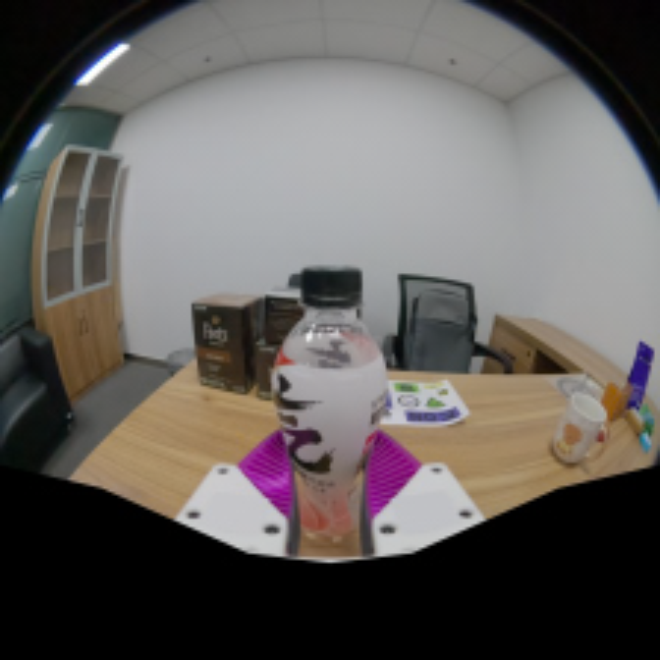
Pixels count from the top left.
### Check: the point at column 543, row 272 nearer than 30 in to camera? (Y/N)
N.

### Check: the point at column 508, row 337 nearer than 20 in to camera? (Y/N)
N.

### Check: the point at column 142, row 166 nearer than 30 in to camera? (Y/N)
N.

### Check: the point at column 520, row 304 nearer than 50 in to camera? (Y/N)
N.

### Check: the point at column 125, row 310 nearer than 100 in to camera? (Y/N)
Y.

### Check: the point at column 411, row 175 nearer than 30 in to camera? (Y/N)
N.

